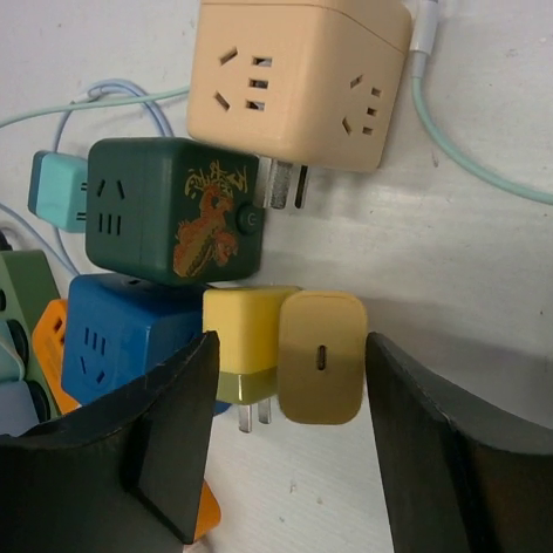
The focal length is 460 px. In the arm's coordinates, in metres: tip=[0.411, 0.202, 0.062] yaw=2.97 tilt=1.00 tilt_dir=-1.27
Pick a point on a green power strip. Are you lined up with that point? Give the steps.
Green power strip: pixel (19, 287)
Going straight down, the gripper lands at: (292, 343)
Error right in the image ≈ -0.241 m
Error up in the image ≈ 0.014 m
Image right, in the arm's axes = (cos(yaw), sin(yaw)) = (cos(2.97), sin(2.97)) = (-0.985, 0.171)
Image up, in the arm's axes = (-sin(yaw), cos(yaw)) = (-0.171, -0.985)
Move = error right · image right + error up · image up = -0.241 · (-0.985, 0.171) + 0.014 · (-0.171, -0.985) = (0.235, -0.055) m
New position = tip + move = (0.411, 0.202) + (0.235, -0.055) = (0.646, 0.147) m
Distance to move = √(0.235² + (-0.055)²) = 0.241 m
Lined up (within 0.02 m)? 0.241 ≥ 0.02, so no
